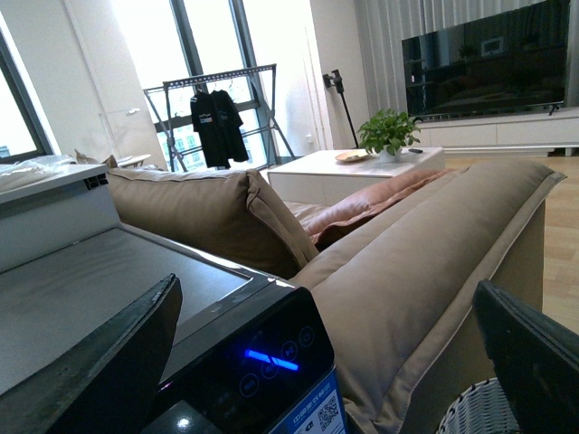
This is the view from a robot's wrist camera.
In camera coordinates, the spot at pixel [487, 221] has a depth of 76.3 cm.
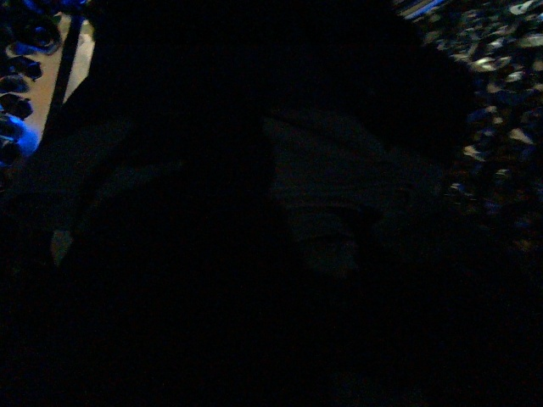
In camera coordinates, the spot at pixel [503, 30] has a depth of 27.6 cm.
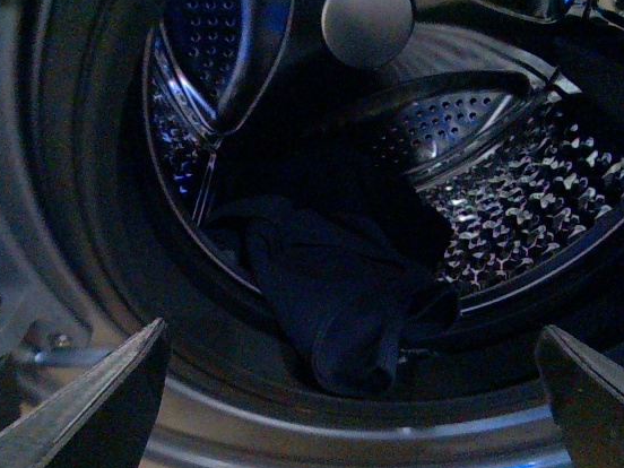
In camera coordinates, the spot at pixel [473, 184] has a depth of 64.0 cm.
